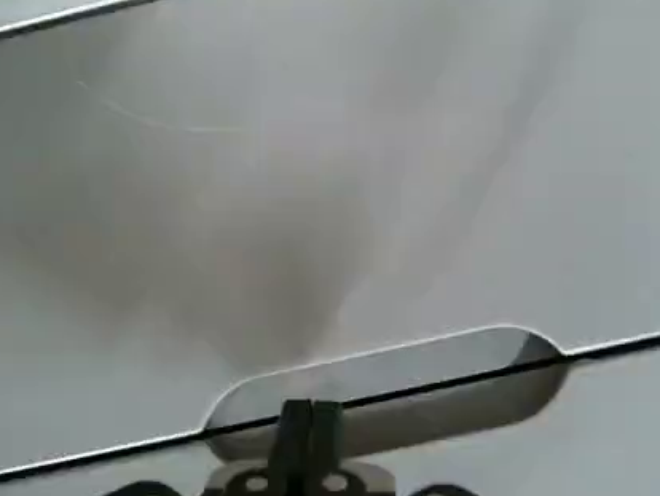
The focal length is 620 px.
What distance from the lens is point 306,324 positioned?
19.1 centimetres

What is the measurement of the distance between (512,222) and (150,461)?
0.433 feet

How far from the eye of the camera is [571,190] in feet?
0.61

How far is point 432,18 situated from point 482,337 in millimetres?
105

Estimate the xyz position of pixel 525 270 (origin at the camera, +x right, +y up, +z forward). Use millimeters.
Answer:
(58, -7, 183)

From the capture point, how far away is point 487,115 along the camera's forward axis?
0.19 metres

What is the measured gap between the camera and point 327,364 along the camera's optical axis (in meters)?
0.19

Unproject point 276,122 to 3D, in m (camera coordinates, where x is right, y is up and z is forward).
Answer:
(-0.017, 0.042, 0.204)

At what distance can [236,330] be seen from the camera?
0.19 meters

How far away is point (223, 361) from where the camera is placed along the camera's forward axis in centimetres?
19.2

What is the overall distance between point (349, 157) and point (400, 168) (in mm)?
17

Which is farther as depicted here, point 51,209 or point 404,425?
point 51,209

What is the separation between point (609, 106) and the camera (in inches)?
7.40

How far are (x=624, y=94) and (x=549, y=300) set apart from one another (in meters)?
0.07

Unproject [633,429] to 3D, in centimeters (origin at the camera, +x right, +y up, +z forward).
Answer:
(8.5, -5.1, 17.1)

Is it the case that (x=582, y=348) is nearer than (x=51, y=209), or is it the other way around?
(x=582, y=348)

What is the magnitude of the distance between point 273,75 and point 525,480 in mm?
147

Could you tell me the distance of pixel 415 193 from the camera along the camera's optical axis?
0.633 feet

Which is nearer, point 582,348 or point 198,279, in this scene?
point 582,348

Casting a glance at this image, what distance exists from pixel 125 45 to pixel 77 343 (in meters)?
0.10

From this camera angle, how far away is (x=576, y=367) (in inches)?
6.99
